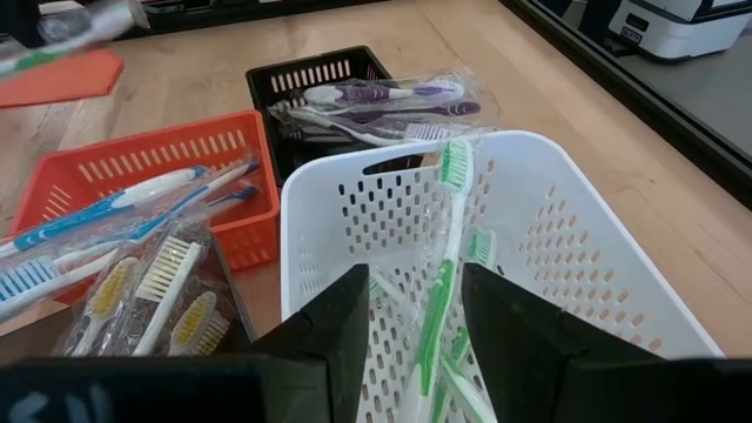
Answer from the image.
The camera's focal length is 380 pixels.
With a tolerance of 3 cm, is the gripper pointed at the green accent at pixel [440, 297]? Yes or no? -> No.
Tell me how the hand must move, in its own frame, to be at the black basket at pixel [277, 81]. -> 10.0 cm to the left; 4.7 cm up; 26.3 cm forward.
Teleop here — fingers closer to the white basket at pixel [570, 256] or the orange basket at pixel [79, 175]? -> The white basket.
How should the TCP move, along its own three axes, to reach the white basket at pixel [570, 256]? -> 9.1 cm to the right; 3.5 cm down; 8.2 cm forward.
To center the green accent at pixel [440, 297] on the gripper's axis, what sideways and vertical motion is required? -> 1.8 cm to the right; 4.2 cm down.
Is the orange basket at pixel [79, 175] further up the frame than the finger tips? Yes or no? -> Yes.
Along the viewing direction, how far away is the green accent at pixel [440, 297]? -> 17.5 cm.
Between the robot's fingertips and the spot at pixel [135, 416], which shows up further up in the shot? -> The robot's fingertips.
